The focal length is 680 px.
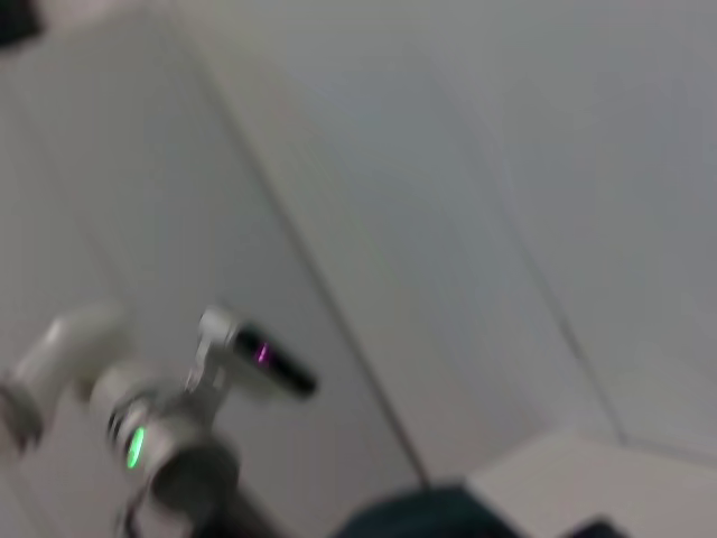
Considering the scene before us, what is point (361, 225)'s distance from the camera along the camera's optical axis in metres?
0.970

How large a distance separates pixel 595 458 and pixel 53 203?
107.6 cm

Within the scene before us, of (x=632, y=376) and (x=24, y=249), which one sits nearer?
(x=632, y=376)

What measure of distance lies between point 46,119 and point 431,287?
2.803ft

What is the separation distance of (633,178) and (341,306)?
0.797 m

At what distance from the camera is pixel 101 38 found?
130.6cm

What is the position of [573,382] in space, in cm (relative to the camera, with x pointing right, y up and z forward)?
(21.3, -11.5, 70.2)

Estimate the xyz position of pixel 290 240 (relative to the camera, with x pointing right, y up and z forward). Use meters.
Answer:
(-0.149, 0.061, 1.339)

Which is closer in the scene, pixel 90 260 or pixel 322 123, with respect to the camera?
pixel 322 123

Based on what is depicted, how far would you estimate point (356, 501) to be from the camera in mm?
1430

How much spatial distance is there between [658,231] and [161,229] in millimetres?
1056

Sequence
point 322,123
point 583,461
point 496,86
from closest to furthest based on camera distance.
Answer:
point 496,86
point 583,461
point 322,123

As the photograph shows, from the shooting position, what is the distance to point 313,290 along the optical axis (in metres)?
1.393

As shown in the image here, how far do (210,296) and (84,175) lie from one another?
1.086 feet

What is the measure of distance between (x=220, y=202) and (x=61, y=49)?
0.402 meters

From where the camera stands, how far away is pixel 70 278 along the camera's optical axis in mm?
1324

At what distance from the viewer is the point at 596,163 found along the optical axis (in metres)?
0.517

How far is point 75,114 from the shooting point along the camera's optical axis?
1.296 metres

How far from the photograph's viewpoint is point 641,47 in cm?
43.4

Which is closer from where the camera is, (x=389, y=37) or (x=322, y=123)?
(x=389, y=37)

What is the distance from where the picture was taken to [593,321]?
621 mm

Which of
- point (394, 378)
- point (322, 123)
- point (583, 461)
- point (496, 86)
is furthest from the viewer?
point (394, 378)

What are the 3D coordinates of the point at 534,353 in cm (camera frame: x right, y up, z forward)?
(18.3, -8.9, 73.7)
